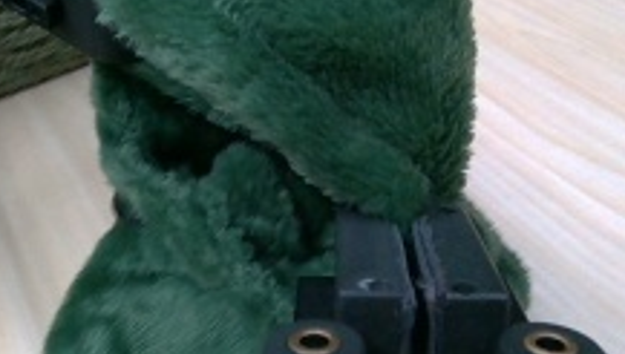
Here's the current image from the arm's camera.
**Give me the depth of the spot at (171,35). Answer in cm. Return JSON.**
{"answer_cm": 9.2}

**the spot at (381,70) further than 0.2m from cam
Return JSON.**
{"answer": false}

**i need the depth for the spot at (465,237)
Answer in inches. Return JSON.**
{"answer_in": 3.5}

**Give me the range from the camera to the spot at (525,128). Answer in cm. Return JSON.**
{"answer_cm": 28.2}

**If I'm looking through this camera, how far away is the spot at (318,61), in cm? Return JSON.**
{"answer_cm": 9.5}

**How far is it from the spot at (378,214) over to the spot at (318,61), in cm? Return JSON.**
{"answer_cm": 2.5}

